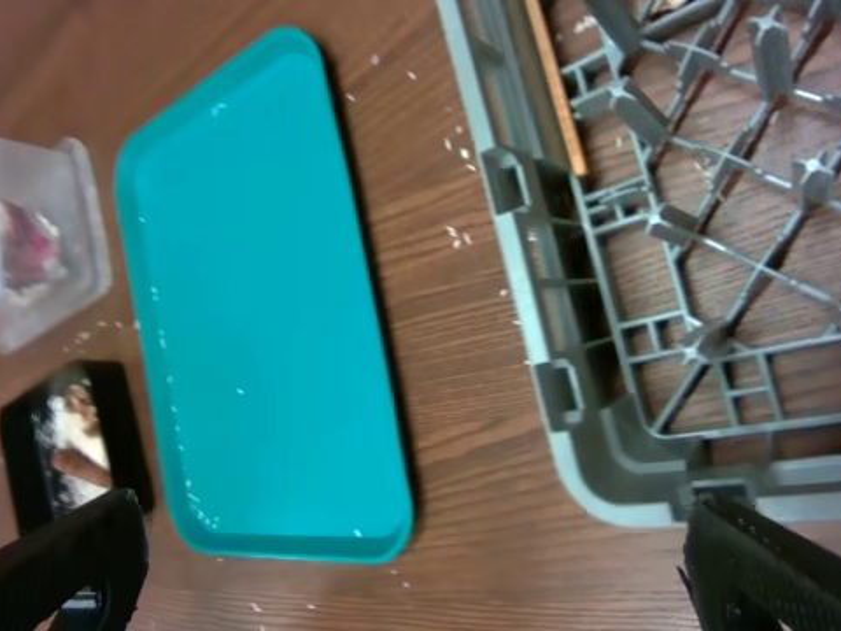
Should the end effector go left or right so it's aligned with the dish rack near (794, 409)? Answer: The answer is right.
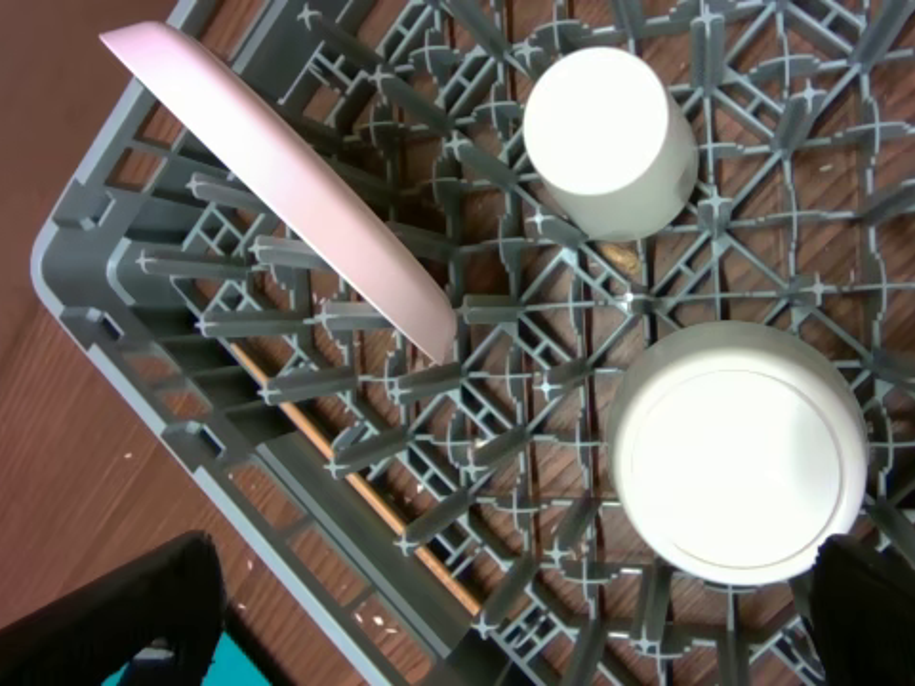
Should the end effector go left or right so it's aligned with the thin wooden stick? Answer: The answer is left.
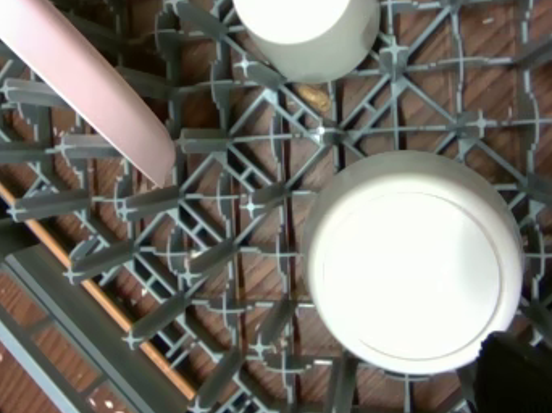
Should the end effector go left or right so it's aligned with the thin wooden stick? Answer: The answer is left.
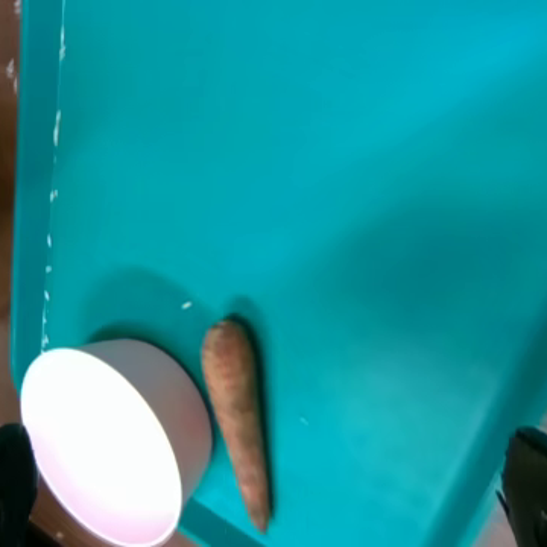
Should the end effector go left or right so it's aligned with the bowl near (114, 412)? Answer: The answer is left.
